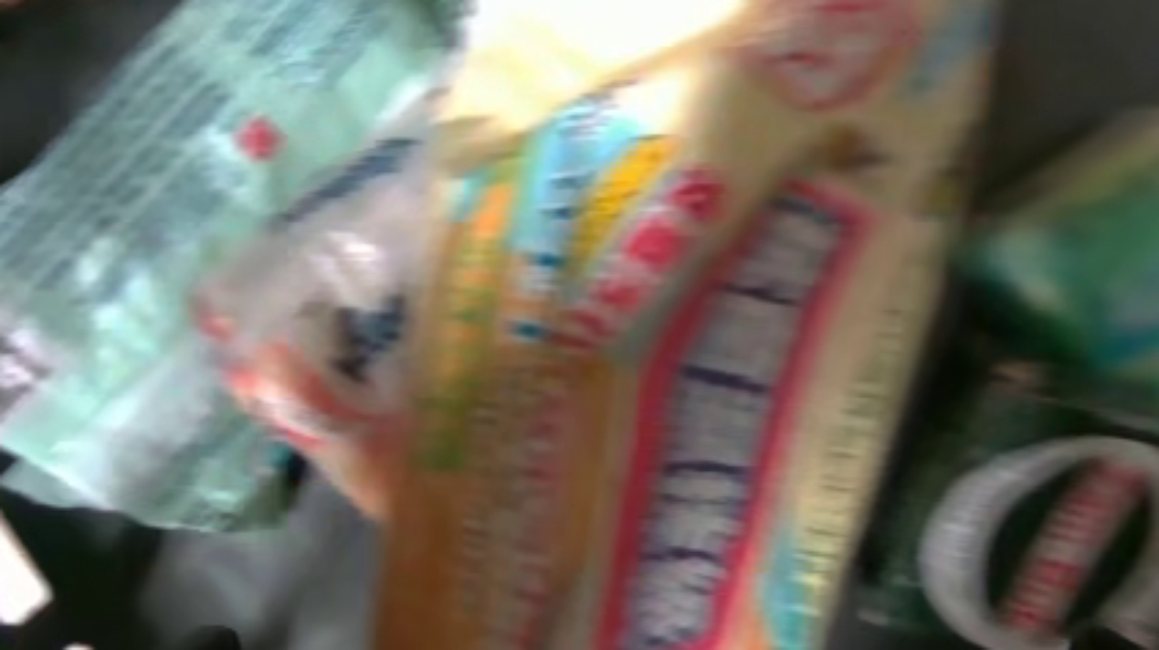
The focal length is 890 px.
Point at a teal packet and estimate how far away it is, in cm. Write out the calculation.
Location: (20, 322)
Endpoints: (3, 449), (450, 12)
Size in the image = sqrt((450 - 3)^2 + (449 - 12)^2) = 625 px
True size: about 10.0 cm
Depth = focal length * true size / size in the image = 890 * 10.0 / 625 = 14.2 cm
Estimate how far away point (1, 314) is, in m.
0.131
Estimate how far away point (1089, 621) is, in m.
0.187
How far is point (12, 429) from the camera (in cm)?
13.8
